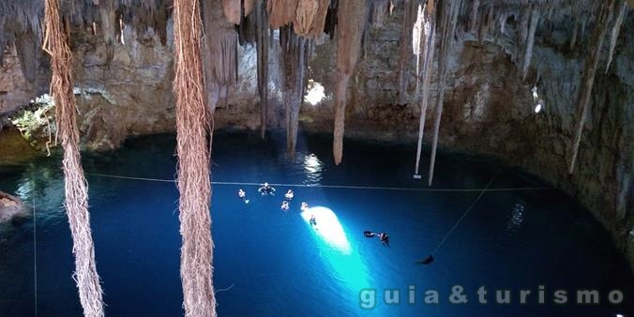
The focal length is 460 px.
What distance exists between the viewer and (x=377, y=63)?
14.9 m

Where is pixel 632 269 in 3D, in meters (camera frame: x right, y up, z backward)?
(5.61, -1.98, -8.13)

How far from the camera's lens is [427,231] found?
10562 mm

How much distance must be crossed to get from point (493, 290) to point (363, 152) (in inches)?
291

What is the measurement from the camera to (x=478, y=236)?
10.3 m

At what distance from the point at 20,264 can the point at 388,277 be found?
6.96m

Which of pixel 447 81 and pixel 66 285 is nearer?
pixel 66 285

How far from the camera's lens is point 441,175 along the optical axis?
43.7 ft

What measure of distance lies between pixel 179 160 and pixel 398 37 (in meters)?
12.3

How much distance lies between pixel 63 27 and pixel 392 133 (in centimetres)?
1333

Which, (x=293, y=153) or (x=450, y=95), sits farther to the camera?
(x=450, y=95)

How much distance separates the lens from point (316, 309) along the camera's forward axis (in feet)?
25.5

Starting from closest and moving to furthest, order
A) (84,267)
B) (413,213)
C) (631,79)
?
(84,267) < (631,79) < (413,213)

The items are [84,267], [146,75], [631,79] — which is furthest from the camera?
[146,75]

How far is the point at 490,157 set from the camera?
565 inches

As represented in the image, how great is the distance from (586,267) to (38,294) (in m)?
9.97

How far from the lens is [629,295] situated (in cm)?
777

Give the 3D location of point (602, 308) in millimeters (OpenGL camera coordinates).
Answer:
(4790, -2509, -7676)

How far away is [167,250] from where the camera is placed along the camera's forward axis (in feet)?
30.5

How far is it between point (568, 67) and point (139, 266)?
33.4 ft

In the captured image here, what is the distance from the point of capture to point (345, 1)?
448cm

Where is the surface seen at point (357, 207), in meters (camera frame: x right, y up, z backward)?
(1.03, -1.25, -11.59)

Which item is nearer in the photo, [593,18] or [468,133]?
[593,18]
